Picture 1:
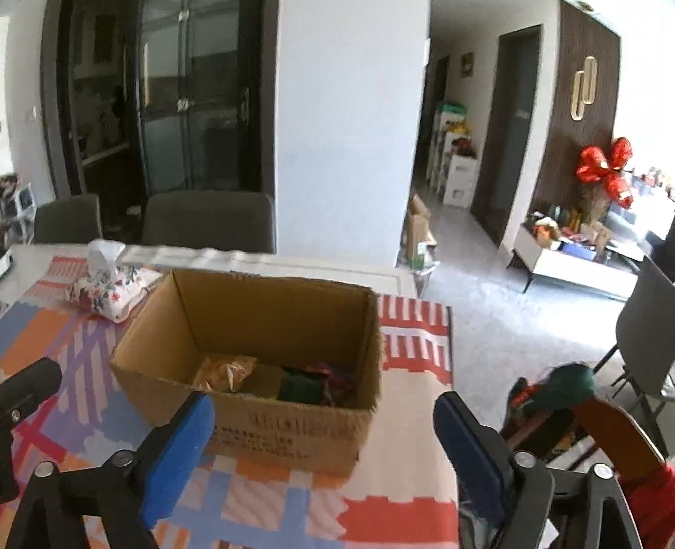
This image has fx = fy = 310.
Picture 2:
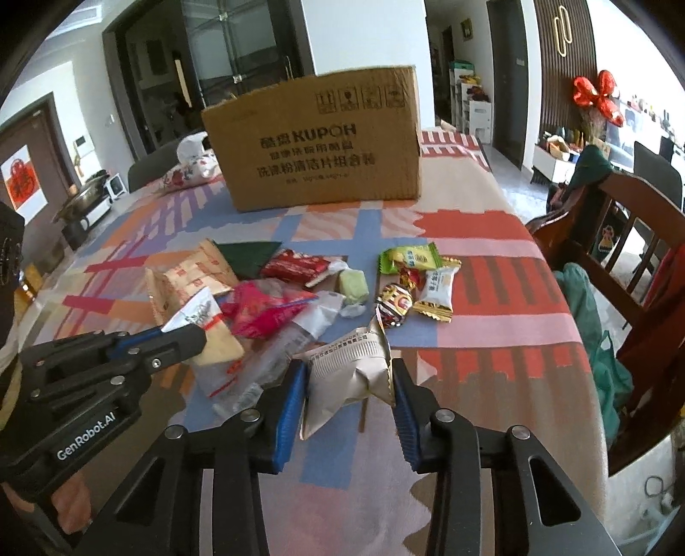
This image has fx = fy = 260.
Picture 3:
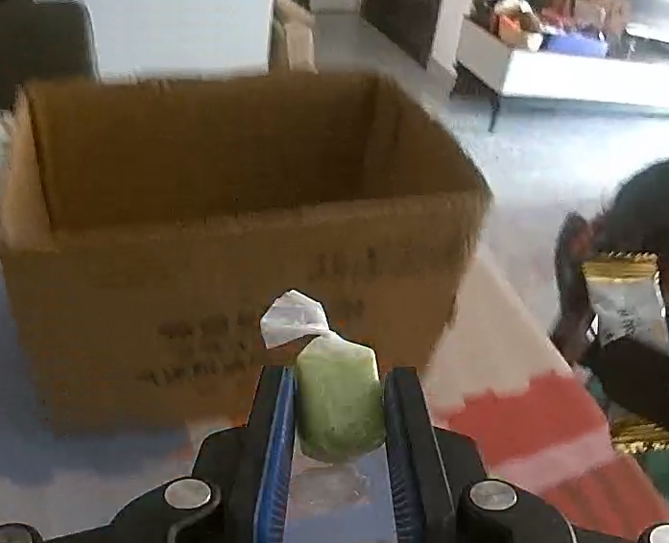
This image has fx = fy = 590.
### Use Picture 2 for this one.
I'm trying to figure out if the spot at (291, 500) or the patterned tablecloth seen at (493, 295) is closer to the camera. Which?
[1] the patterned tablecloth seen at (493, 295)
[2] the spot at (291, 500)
2

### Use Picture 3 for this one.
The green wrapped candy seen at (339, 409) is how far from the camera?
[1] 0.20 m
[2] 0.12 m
2

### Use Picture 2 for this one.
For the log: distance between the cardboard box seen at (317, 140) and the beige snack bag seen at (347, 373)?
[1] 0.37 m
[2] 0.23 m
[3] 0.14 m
2

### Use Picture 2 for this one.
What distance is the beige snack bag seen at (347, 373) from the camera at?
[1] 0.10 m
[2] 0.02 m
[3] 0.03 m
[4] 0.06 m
1

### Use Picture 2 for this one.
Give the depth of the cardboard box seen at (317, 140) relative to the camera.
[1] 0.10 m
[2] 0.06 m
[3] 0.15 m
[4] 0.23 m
4

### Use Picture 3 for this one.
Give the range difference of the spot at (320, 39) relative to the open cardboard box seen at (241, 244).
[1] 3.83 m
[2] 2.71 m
2

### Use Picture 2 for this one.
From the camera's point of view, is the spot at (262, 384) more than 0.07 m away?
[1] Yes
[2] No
1

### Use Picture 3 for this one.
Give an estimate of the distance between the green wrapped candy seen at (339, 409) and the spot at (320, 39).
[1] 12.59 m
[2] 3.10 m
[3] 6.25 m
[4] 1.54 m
2

